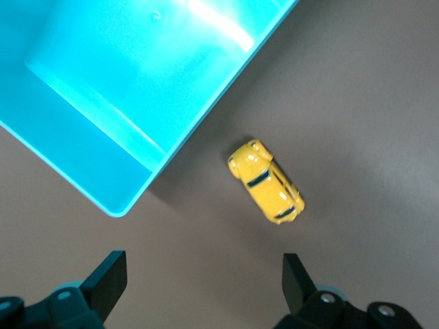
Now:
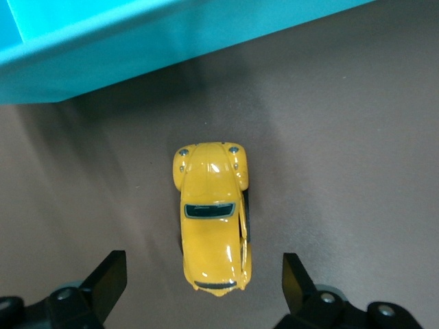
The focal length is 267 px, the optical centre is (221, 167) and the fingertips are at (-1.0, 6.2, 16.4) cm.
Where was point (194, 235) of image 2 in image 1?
[259, 194]
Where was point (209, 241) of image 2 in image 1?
[268, 194]
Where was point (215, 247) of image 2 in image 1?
[272, 195]
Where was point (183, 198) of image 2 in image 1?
[243, 181]
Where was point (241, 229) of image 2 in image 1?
[280, 179]
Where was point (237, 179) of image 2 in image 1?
[263, 157]
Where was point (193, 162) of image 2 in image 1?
[238, 161]
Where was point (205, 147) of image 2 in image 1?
[239, 151]
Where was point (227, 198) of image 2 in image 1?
[263, 168]
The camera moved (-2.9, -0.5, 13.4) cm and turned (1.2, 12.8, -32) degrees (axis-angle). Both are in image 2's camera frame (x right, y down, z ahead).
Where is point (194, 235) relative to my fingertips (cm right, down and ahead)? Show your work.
Match in image 1: (259, 194)
Lens distortion: small
Without the rotation = (259, 194) rotated by (-1.2, -12.8, 32) degrees = (180, 199)
Disparity in y = 199 - 235 = -36 px
Pixels from centre = 199 - 167 = 32 px
Depth = (focal length × move down - pixels from centre × move ahead) / disparity = (267 × (-0.5) - 32 × 13.4) / (-36) = (-133.5 - 428.8) / (-36) = -562.3 / (-36) = 15.6 cm
Right of the camera = (x - centre x) × depth / focal length = (194 - 221) × 15.6 / 267 = -1.6 cm
Down from the camera = (y - centre y) × depth / focal length = (235 - 167) × 15.6 / 267 = 4.0 cm
From the fingertips = (right, down, depth) - fingertips = (-1.6, 4.0, 15.6) - (-1.0, 6.2, 16.4) = (-0.6, -2.2, -0.8) cm
Would the fingertips close on that exact spot? no
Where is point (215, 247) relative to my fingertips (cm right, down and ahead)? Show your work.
Match in image 1: (272, 195)
Lens distortion: small
Without the rotation = (272, 195) rotated by (-1.2, -12.8, 32) degrees = (191, 207)
Disparity in y = 207 - 247 = -40 px
Pixels from centre = 207 - 167 = 40 px
Depth = (focal length × move down - pixels from centre × move ahead) / disparity = (267 × (-0.5) - 40 × 13.4) / (-40) = (-133.5 - 536) / (-40) = -669.5 / (-40) = 16.7 cm
Right of the camera = (x - centre x) × depth / focal length = (215 - 221) × 16.7 / 267 = -0.4 cm
Down from the camera = (y - centre y) × depth / focal length = (247 - 167) × 16.7 / 267 = 5.0 cm
From the fingertips = (right, down, depth) - fingertips = (-0.4, 5.0, 16.7) - (-1.0, 6.2, 16.4) = (0.6, -1.2, 0.3) cm
Would the fingertips close on that exact spot? maybe
